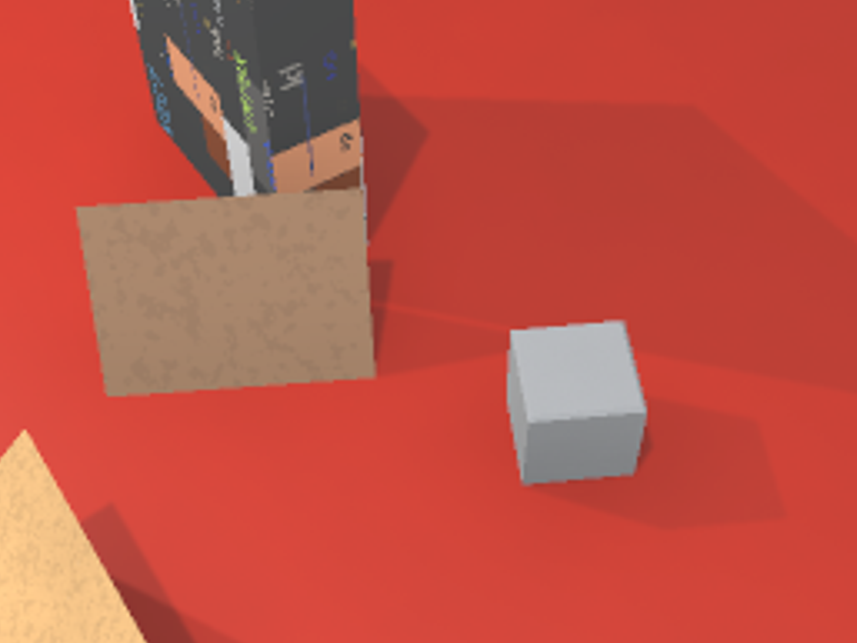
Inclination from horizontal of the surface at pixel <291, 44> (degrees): 90
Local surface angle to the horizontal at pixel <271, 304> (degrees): 59
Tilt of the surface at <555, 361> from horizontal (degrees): 0
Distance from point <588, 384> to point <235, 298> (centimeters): 10.6
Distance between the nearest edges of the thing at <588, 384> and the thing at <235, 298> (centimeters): 3.9
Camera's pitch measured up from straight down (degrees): 41
